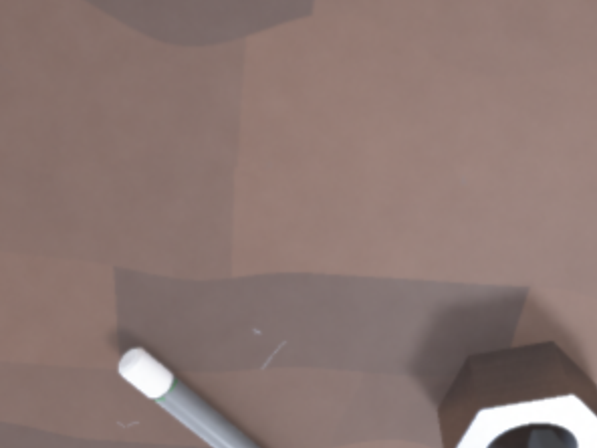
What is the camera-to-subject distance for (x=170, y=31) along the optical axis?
14.0cm

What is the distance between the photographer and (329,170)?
0.507ft

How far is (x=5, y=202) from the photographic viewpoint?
0.162 meters

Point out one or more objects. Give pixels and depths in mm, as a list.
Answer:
- nut [515,398]: 165 mm

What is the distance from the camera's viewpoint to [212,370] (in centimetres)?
18.7

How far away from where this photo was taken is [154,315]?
178 millimetres

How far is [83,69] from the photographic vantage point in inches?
5.71

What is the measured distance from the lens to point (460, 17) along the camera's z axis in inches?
5.38
